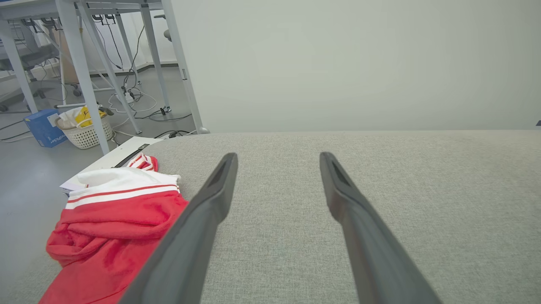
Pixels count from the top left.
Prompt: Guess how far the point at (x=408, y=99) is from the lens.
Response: 0.621 m

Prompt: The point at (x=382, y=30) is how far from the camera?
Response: 0.530 m

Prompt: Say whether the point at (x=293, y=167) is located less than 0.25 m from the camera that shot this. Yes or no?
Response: No

